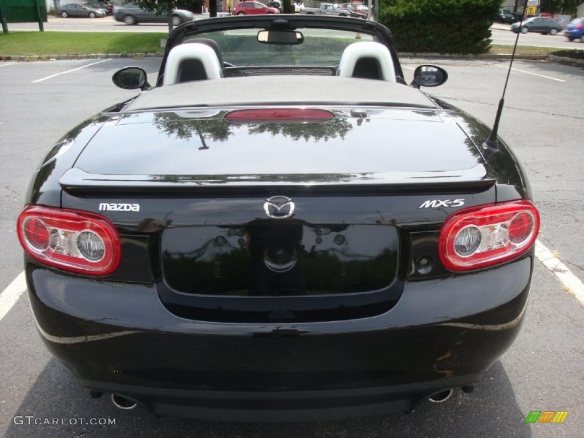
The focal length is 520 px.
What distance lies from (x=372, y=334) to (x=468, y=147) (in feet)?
2.68

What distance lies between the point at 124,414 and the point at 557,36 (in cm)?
4459

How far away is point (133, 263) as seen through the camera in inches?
67.0

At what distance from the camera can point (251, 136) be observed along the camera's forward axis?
2004 millimetres

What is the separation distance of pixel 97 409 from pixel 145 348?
87cm

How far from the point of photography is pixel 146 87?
388 centimetres

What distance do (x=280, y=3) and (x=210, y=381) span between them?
115ft

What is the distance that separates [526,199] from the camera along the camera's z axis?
72.1 inches

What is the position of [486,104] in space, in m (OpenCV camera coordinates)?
(3.84, -2.27, 10.32)

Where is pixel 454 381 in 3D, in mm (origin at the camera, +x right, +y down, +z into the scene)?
(560, 558, 1799)

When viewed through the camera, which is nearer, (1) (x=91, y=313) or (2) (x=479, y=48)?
(1) (x=91, y=313)

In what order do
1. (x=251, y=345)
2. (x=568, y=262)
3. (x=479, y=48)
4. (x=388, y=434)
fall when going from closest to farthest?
(x=251, y=345) → (x=388, y=434) → (x=568, y=262) → (x=479, y=48)

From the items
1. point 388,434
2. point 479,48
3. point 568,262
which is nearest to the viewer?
point 388,434

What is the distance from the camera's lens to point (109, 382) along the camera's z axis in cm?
178

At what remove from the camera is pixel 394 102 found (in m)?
2.56

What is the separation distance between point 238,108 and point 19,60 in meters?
18.5

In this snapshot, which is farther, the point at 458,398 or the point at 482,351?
the point at 458,398

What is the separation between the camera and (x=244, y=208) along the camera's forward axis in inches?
63.9

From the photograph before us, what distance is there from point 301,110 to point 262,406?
125cm

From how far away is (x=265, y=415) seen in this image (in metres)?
1.75

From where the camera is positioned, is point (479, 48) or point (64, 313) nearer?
point (64, 313)

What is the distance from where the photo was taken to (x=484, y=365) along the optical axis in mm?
1853

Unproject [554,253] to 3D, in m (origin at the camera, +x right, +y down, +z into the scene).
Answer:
(2.00, 0.26, 3.99)
